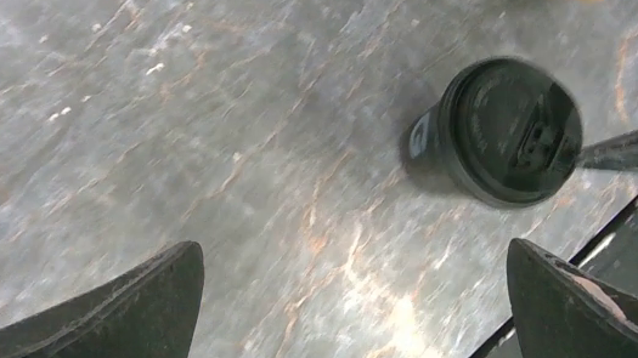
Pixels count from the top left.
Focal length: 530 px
[INFO] the black lid at pixel (x=513, y=113) horizontal offset from tool tip: Right by 9 cm.
[INFO] forward reach from the jaw tips to the black lid at pixel (x=513, y=113): 13 cm.
